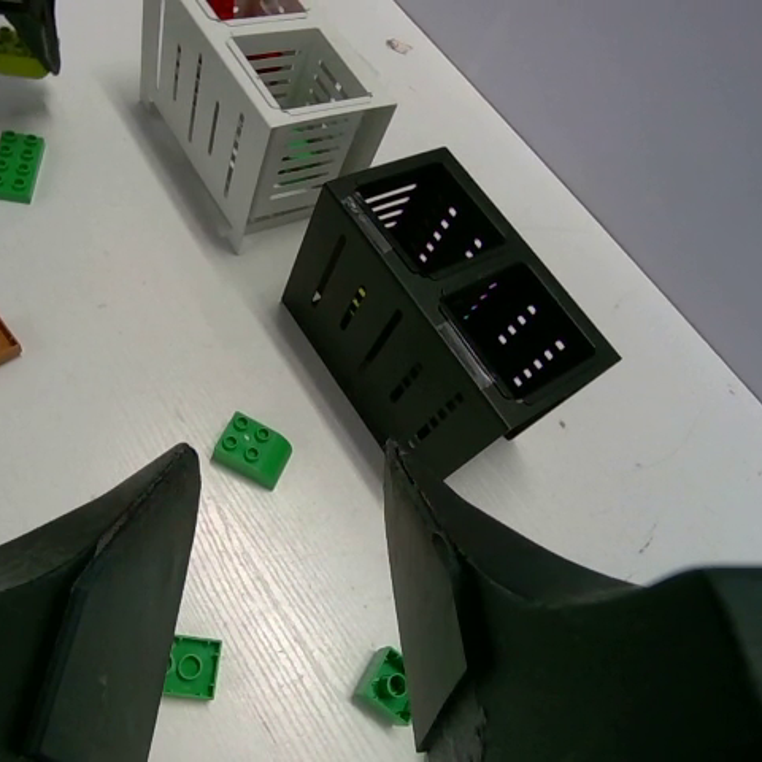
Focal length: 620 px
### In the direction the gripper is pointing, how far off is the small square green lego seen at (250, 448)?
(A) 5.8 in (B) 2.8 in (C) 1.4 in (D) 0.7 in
A

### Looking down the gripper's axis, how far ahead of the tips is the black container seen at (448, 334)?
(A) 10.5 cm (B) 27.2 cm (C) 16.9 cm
C

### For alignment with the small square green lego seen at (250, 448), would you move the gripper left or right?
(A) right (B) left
B

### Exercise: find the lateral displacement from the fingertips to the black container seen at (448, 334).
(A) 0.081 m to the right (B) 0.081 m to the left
A

